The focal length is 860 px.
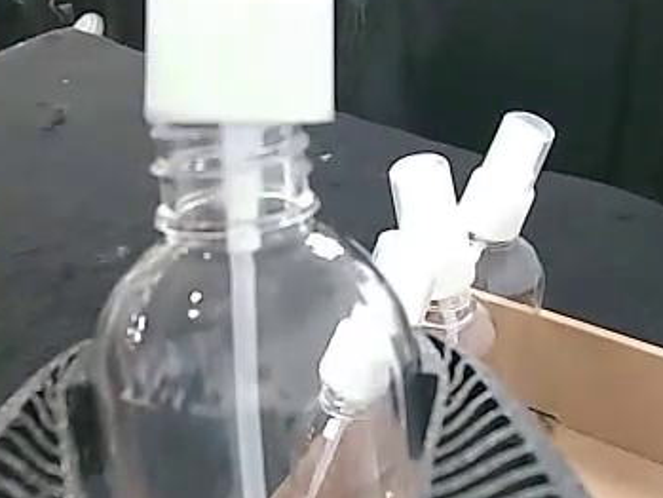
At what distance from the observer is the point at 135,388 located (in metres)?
0.11

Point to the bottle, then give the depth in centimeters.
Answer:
[242,407], 11.2 centimeters

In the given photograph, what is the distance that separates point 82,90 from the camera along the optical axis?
72.7 centimetres

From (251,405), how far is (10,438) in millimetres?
30

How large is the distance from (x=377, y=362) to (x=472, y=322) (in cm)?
16.5

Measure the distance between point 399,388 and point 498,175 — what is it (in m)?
0.18

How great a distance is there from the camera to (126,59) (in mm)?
779

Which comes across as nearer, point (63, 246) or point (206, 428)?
point (206, 428)

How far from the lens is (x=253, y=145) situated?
109 mm

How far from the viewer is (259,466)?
0.11 metres

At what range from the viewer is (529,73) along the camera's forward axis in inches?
30.71

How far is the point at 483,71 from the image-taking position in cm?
78.6

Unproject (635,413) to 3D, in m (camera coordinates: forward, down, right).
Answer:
(0.350, 0.065, 0.120)

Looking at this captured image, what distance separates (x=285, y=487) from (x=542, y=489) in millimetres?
35

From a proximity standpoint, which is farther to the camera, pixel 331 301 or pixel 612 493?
pixel 612 493

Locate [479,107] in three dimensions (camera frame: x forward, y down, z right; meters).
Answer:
(0.808, -0.133, 0.139)

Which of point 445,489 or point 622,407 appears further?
point 622,407

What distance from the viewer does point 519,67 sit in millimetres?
778
